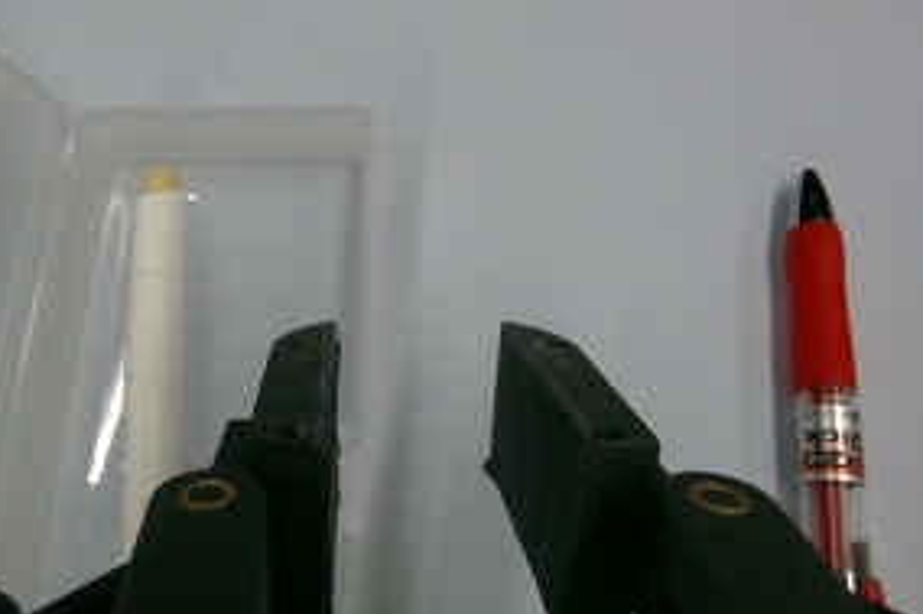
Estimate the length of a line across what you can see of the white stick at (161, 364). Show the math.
Physical span ≈ 1.2 cm
Endpoints: (128, 363), (183, 365)
Span in the image = √((183 − 128)² + (365 − 363)²) = 55 px
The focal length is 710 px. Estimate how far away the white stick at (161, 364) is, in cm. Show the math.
Depth = focal length × physical span / span in the image = 710 × 1.2 / 55 = 15.5 cm
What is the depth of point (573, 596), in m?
0.08
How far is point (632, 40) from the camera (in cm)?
18.7
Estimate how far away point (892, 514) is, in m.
0.14
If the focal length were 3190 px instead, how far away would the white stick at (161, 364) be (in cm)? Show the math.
Depth = focal length × physical span / span in the image = 3190 × 1.2 / 55 = 69.6 cm
